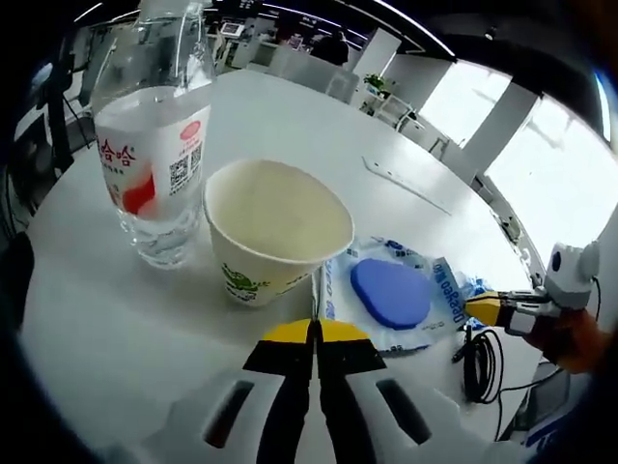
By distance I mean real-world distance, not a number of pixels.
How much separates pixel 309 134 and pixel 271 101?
0.18 meters

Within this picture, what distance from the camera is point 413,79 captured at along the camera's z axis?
3713 millimetres

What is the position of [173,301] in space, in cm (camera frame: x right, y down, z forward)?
(-9.7, 4.8, 10.8)

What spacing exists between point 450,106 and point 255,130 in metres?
4.19

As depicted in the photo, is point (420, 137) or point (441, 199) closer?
point (441, 199)

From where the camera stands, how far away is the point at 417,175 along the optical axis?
510 mm

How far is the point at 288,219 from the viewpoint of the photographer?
12.7cm

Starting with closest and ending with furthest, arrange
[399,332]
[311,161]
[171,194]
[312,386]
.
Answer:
[171,194] < [312,386] < [399,332] < [311,161]

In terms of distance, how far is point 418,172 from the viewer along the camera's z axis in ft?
1.76

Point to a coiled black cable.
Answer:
(478, 360)

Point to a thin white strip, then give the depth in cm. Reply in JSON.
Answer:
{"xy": [406, 179], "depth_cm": 43.3}

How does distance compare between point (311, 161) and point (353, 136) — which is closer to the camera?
point (311, 161)

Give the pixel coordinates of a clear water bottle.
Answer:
(154, 155)

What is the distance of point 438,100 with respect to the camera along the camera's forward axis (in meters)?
2.98

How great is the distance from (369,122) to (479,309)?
0.75 metres

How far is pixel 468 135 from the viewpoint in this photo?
2.35 metres

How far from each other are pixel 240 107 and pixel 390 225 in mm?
354

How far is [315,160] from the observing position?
0.30m

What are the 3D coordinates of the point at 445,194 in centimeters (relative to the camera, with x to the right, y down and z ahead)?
(41.3, -11.1, 54.6)

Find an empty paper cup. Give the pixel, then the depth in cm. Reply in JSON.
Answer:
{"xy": [275, 232], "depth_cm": 13.4}

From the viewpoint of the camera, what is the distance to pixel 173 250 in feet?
0.34
